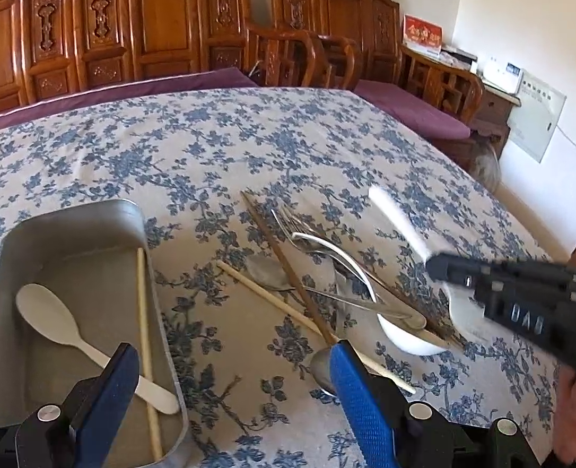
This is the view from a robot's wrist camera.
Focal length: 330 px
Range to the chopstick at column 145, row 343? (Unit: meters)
0.205
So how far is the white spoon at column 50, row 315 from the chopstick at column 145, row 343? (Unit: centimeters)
8.0
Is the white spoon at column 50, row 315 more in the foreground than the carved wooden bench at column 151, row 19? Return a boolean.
true
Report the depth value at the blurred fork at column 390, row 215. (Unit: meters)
0.242
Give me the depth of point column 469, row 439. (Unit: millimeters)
67
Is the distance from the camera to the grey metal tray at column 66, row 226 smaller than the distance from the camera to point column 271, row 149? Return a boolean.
true
